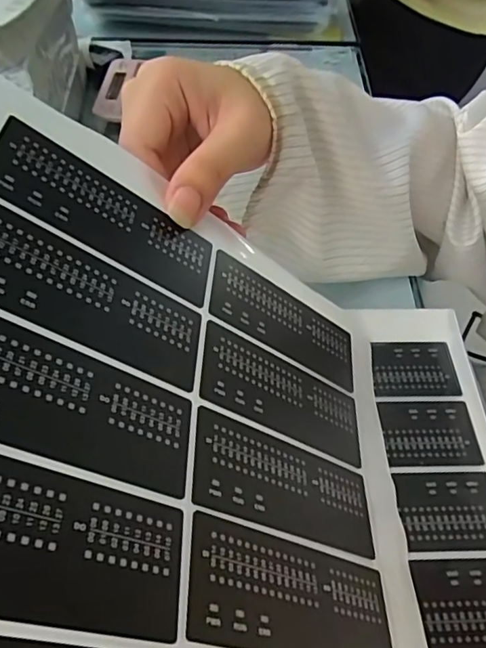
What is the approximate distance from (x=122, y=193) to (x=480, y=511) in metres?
0.21

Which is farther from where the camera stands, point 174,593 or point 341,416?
point 341,416

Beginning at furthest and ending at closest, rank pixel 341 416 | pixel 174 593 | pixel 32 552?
pixel 341 416 > pixel 174 593 > pixel 32 552

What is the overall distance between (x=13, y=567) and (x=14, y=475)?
2.2 cm

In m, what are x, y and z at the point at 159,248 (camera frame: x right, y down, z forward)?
(-0.034, -0.031, 0.219)

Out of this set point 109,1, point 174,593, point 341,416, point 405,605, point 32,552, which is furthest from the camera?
point 109,1

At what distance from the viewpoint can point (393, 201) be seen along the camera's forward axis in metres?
0.32

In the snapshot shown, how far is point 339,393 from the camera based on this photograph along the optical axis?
0.26 m

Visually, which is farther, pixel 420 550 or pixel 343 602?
pixel 420 550

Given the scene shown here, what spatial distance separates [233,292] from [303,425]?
0.07m

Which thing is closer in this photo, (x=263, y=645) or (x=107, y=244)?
(x=263, y=645)

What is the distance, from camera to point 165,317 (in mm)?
207

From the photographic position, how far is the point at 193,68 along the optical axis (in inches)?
9.57

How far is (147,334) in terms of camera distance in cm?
19.8

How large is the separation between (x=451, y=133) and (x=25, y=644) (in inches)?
14.72

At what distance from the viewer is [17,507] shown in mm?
141

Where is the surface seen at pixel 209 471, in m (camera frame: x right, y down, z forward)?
(-0.011, 0.050, 0.189)

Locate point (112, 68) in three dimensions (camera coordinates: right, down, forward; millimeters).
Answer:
(-127, -250, 520)

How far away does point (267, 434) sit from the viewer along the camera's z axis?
0.22 meters

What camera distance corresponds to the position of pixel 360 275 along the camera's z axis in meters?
0.34

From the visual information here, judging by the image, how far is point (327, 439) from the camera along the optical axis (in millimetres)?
243

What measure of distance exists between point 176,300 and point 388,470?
13.4 cm

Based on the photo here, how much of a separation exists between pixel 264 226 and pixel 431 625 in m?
0.21
